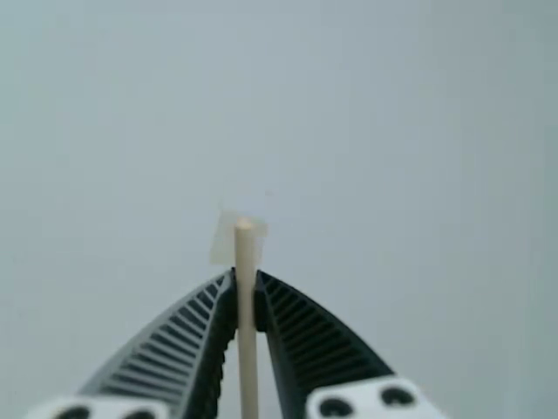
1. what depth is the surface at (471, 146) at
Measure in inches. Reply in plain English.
The surface at (471, 146) has a depth from the camera of 17.1 in.
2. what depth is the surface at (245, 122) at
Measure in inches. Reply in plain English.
The surface at (245, 122) has a depth from the camera of 14.3 in.
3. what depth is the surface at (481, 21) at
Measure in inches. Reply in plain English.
The surface at (481, 21) has a depth from the camera of 16.0 in.
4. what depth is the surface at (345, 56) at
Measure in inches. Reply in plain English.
The surface at (345, 56) has a depth from the camera of 14.7 in.
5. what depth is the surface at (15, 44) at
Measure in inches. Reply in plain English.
The surface at (15, 44) has a depth from the camera of 11.4 in.
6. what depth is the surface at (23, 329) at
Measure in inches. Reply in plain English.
The surface at (23, 329) has a depth from the camera of 12.6 in.
